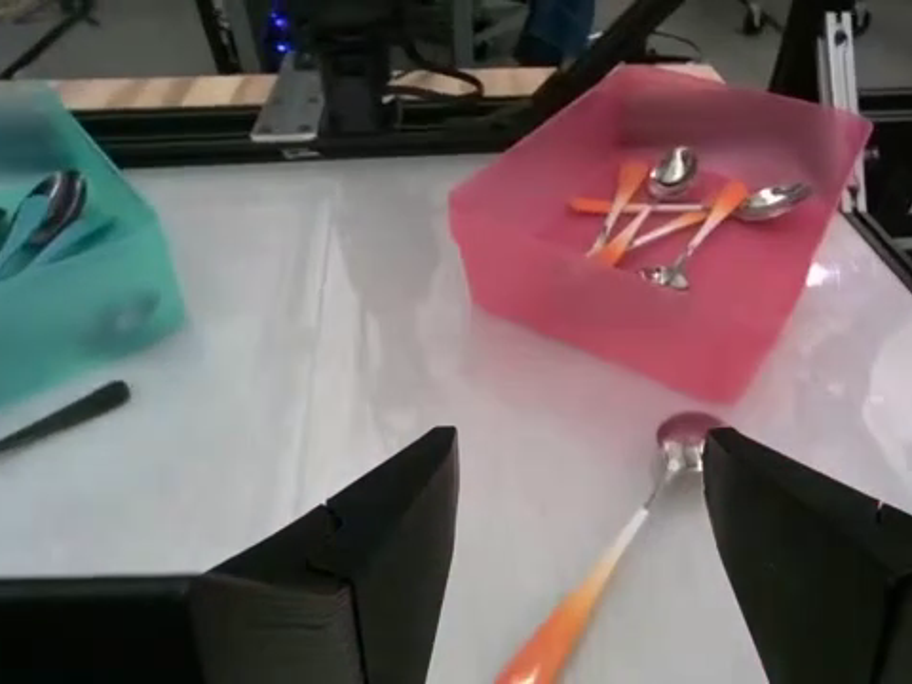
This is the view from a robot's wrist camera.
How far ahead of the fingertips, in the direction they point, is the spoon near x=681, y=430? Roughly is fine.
17 cm.
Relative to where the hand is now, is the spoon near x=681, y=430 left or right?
Right.
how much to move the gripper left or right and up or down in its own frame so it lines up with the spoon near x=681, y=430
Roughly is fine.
6 cm to the right, 8 cm down.
